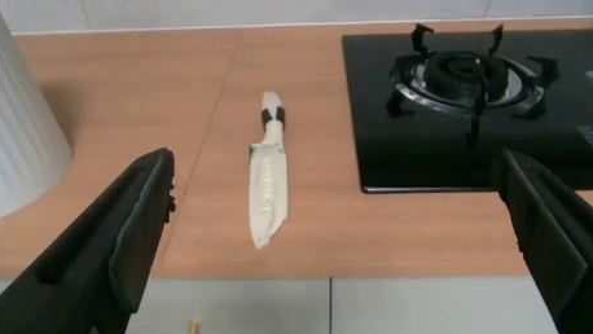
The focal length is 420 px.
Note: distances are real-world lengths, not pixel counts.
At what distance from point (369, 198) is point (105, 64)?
49.2 cm

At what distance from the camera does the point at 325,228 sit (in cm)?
40.9

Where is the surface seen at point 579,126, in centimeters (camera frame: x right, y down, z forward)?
(35.1, -5.1, 51.8)

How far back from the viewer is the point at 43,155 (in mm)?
469

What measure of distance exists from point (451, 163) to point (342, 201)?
137 millimetres

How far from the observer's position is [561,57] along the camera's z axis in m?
0.644

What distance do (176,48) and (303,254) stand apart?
478 mm

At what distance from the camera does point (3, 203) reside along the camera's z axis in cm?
44.3

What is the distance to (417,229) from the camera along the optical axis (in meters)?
0.404

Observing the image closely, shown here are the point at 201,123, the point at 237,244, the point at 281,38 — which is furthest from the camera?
the point at 281,38

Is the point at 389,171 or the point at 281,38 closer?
the point at 389,171

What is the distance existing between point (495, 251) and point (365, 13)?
609mm

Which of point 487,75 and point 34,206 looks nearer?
point 34,206

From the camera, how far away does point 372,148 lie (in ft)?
1.623

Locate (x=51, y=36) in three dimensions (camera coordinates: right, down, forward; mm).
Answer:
(-444, -236, 773)

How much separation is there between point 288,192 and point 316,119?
0.133 metres

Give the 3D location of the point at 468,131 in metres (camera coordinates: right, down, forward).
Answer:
(0.210, -0.044, 0.514)

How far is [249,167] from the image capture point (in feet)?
1.558

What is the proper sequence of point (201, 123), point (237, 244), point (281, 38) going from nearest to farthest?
point (237, 244)
point (201, 123)
point (281, 38)

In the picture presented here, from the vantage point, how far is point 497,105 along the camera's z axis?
0.551 metres

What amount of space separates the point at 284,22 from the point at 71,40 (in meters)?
0.397

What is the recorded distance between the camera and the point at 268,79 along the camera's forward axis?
24.60 inches

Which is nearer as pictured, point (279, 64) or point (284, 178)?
point (284, 178)
